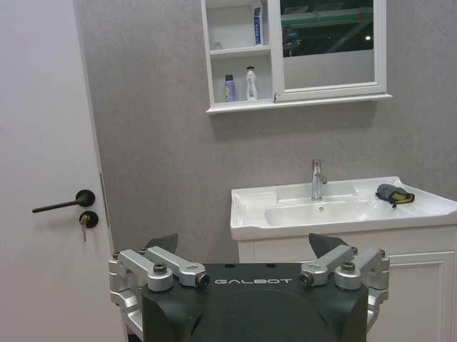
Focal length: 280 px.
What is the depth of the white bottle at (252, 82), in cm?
120.2
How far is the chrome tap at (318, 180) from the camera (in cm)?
130.9
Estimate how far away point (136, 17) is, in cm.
126.8
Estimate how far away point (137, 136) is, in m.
1.35
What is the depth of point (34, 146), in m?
0.79
